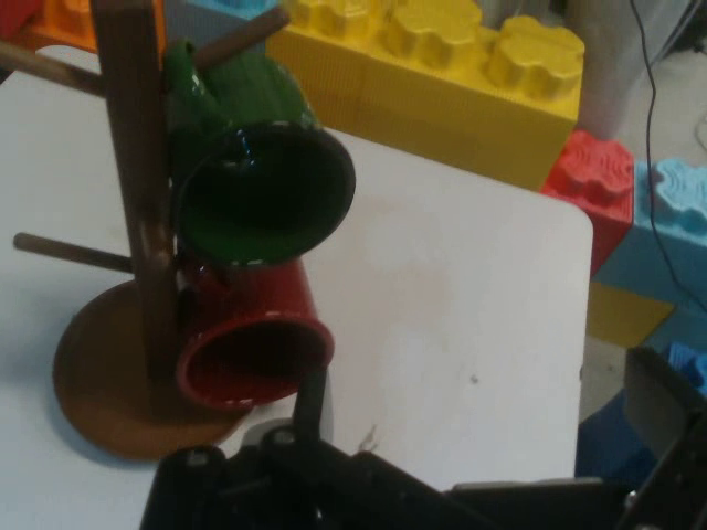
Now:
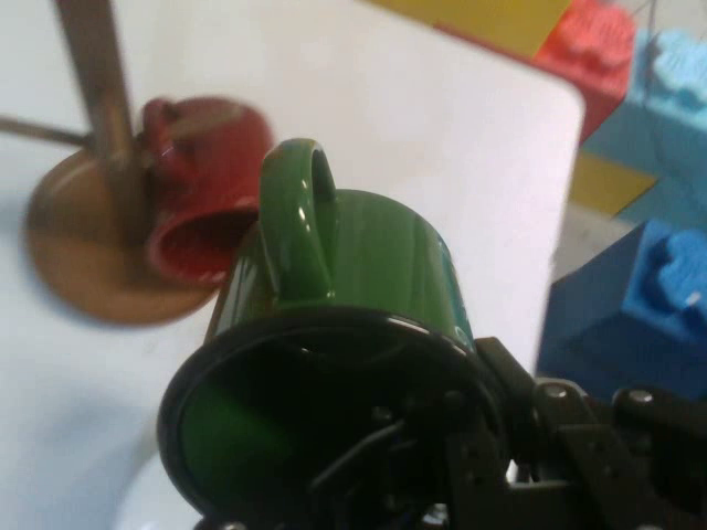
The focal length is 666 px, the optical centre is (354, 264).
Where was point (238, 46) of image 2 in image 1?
hidden
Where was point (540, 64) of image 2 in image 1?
[545, 198]
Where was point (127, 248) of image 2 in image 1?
[154, 379]
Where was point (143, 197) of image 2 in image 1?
[173, 321]
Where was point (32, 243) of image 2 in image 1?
[59, 378]
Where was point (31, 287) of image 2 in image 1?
[56, 424]
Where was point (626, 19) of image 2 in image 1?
[623, 151]
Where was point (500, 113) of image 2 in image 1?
[515, 235]
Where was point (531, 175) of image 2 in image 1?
[553, 291]
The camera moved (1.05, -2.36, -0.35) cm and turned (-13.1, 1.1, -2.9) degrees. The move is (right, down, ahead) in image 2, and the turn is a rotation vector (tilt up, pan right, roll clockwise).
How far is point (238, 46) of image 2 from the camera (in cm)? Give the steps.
Match in image 1: hidden, so can't triangulate
Depth by eye ≈ 58.3 cm
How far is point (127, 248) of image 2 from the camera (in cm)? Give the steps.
Match in image 1: (154, 379)
Lens distortion: small
Corrected for the turn = (154, 379) rotated by (13.1, -1.1, 2.9) degrees = (141, 215)
Parallax in y = 215 − 248 = -33 px
Pixels from centre = 215 − 264 = -49 px
Depth = (focal length × move down − pixels from centre × move ahead) ÷ parallax = (666 × (-2.36) − (-49) × (-0.35)) ÷ (-33) = (-1571.76 − 17.15) ÷ (-33) = -1588.91 ÷ (-33) = 48.1 cm
